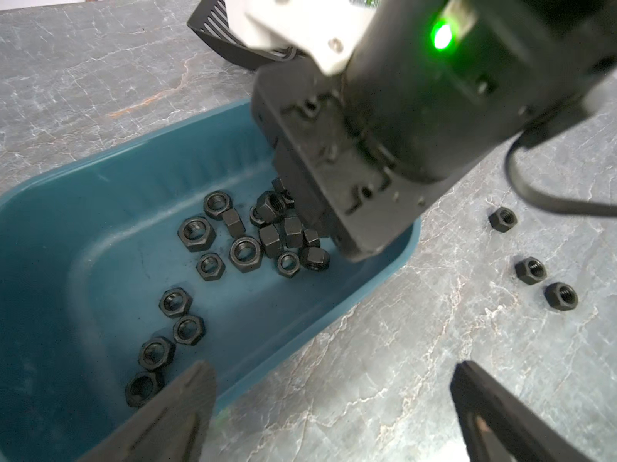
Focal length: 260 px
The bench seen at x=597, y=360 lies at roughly 20.3 centimetres from the camera.
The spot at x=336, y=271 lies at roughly 22.0 centimetres from the camera.
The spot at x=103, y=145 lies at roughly 25.9 centimetres from the camera.
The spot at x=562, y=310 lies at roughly 21.6 centimetres from the camera.
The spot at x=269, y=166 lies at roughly 25.5 centimetres from the camera.
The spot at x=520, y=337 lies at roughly 20.7 centimetres from the camera.
